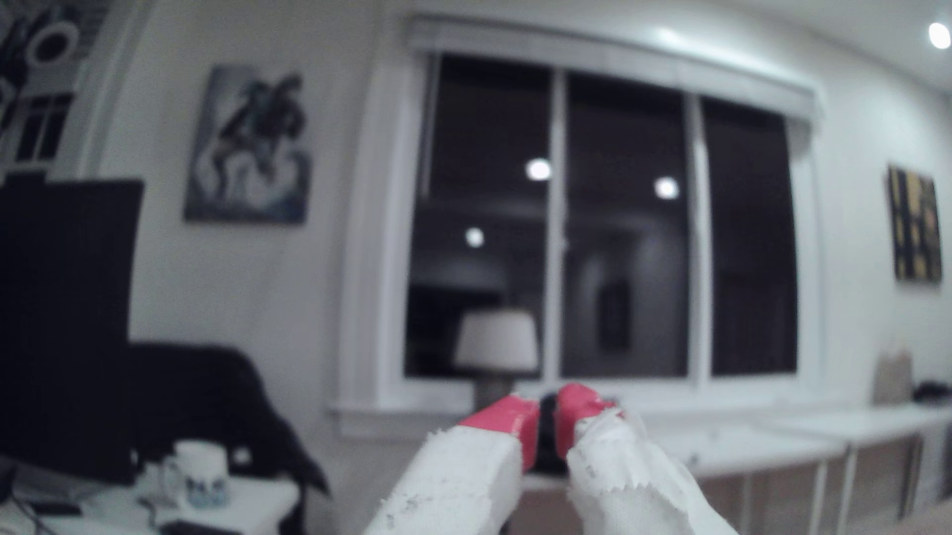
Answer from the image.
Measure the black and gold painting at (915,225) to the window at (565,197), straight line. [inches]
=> It comes to 53.0 in.
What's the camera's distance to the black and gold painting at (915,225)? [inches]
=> That's 66.8 in.
